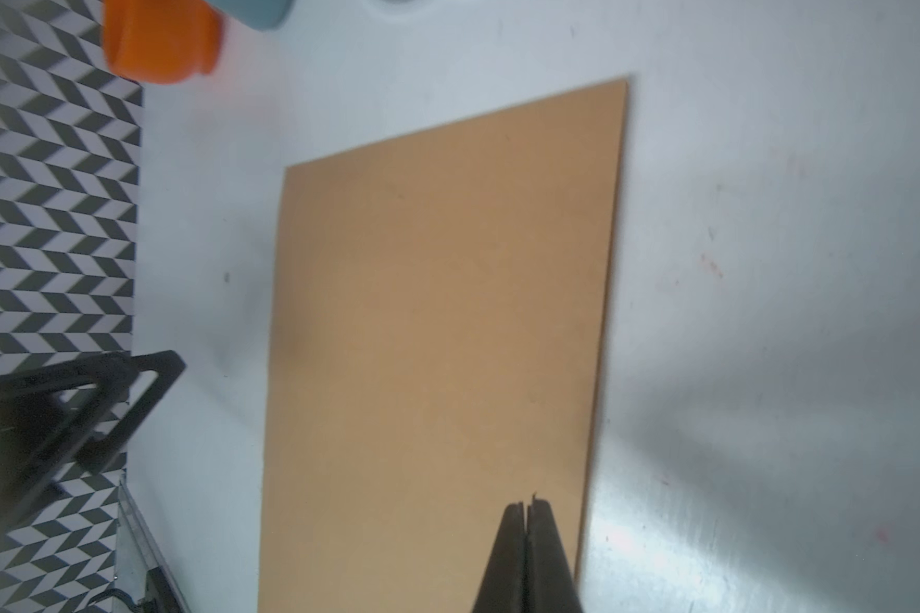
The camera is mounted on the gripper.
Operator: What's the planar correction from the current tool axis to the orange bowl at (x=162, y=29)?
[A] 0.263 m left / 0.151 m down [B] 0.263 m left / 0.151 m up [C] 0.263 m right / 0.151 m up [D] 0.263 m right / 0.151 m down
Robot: [B] 0.263 m left / 0.151 m up
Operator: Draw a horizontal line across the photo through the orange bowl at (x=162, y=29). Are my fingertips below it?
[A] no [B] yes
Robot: [B] yes
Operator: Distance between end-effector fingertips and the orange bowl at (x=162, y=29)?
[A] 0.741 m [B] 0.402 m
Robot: [B] 0.402 m
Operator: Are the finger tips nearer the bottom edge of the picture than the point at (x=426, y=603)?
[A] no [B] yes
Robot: [A] no
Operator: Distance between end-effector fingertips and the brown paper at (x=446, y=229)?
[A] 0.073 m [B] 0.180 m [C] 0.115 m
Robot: [C] 0.115 m
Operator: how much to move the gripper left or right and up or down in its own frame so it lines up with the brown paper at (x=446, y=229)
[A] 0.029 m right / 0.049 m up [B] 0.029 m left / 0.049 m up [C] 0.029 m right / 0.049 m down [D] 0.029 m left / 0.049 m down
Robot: [B] 0.029 m left / 0.049 m up
